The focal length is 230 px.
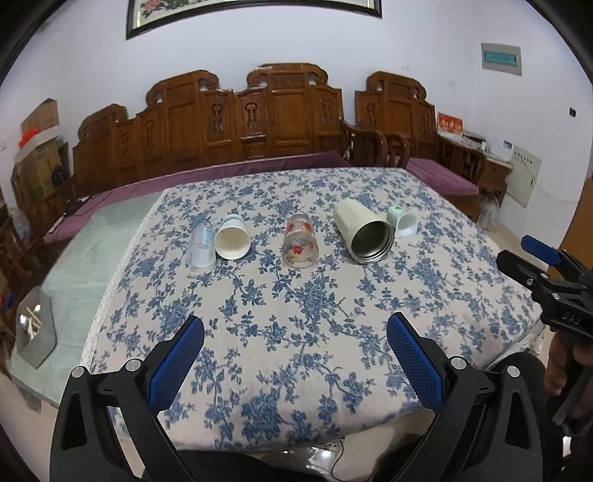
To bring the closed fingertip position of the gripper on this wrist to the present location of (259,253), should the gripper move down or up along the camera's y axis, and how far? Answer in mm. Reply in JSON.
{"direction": "up", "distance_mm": 33}

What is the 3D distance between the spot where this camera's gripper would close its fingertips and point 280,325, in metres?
0.21

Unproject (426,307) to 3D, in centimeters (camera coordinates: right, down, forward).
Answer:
(21.8, 9.4, 33.1)

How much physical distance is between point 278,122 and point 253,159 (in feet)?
0.96

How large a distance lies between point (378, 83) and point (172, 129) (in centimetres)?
145.0

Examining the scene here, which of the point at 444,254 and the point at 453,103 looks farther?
the point at 453,103

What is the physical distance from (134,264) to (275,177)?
543mm

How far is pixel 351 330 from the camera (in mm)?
310

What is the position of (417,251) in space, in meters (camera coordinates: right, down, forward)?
(0.264, -0.001, 0.445)

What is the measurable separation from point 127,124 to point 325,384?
1813mm

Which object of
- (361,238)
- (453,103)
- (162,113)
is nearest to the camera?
(361,238)

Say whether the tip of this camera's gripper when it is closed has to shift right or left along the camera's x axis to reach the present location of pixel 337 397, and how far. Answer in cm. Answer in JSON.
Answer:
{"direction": "right", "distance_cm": 5.0}

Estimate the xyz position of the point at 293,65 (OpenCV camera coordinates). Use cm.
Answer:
(-1.6, -119.3, 110.1)

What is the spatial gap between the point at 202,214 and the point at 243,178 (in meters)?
0.26

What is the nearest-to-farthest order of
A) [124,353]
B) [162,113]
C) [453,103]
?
1. [124,353]
2. [162,113]
3. [453,103]

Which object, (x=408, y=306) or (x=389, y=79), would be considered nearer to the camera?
(x=408, y=306)

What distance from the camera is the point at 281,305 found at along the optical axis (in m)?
0.35

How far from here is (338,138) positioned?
1.37 meters

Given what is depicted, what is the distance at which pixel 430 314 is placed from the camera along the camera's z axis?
32.0cm

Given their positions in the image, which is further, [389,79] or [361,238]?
[389,79]

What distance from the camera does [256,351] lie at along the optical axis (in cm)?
28.7

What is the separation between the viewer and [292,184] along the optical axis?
72.1 cm

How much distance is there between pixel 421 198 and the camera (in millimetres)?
650

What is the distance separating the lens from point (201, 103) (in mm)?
1139

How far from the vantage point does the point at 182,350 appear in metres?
0.09

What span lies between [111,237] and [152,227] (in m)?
0.16

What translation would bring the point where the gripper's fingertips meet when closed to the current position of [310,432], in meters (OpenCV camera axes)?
(0.017, 0.171, 0.071)
